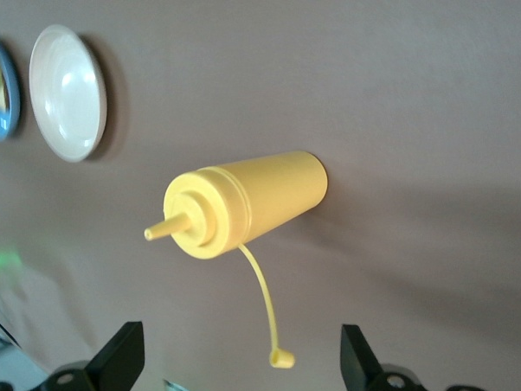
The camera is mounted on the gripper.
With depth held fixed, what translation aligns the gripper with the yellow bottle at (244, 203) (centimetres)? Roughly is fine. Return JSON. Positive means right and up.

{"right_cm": 0, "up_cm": 6}

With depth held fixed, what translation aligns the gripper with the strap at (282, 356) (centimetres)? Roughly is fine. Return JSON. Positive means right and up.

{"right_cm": 2, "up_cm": -3}

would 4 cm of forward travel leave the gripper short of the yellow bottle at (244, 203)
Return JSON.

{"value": true}

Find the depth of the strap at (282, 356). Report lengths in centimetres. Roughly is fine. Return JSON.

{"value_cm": 19}

